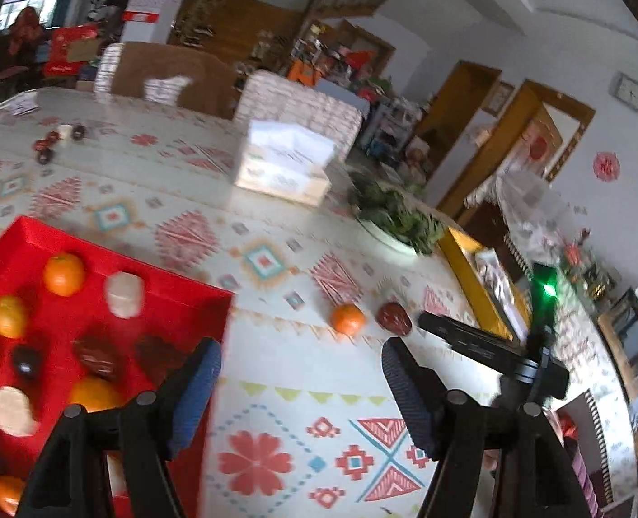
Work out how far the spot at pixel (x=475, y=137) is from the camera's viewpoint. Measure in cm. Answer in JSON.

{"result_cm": 240.8}

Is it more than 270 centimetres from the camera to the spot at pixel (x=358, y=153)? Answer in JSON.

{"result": true}

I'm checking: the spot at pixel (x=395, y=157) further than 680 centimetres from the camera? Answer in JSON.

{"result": false}

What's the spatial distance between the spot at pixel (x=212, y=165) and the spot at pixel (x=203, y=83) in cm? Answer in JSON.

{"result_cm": 48.9}

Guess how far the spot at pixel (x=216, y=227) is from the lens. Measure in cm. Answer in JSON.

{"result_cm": 30.7}

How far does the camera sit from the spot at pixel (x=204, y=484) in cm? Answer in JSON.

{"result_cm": 12.7}

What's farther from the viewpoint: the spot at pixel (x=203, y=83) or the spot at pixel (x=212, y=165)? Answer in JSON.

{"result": "spot at pixel (x=203, y=83)"}

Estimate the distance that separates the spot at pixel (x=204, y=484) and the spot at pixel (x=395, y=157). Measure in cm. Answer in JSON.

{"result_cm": 401.5}

